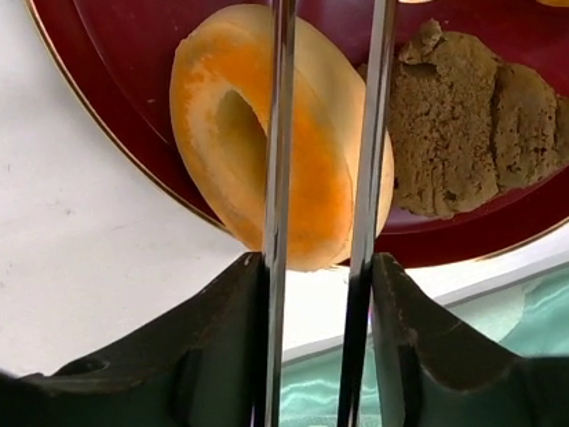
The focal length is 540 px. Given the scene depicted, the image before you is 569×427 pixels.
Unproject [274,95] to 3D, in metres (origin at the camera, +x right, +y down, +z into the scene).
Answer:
(-0.003, -0.034, 0.156)

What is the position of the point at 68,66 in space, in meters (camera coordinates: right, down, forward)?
(-0.075, -0.051, 0.195)

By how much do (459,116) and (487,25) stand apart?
0.239 ft

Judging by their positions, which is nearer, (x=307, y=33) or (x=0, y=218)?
(x=307, y=33)

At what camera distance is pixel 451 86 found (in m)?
0.18

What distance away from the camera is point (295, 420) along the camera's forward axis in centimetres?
27.4

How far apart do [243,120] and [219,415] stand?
12.6cm

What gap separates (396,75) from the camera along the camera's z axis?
0.629 ft

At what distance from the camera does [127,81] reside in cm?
21.8

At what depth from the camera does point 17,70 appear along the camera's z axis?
218 millimetres

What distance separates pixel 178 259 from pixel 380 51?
0.14m

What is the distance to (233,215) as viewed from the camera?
0.670 ft

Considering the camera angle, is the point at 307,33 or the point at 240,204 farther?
the point at 240,204

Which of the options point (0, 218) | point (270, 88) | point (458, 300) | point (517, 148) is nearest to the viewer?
point (270, 88)

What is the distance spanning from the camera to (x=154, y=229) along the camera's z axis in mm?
244

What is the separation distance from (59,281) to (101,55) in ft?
0.33

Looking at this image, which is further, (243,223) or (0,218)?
(0,218)

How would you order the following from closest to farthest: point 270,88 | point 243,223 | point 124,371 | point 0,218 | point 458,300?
1. point 124,371
2. point 270,88
3. point 243,223
4. point 0,218
5. point 458,300

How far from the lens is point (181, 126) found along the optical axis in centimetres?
20.4

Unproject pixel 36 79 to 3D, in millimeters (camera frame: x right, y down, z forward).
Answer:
(-97, -53, 220)

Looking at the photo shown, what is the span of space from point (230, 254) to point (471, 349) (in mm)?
182

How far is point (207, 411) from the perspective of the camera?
0.08 metres

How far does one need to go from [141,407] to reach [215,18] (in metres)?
0.15
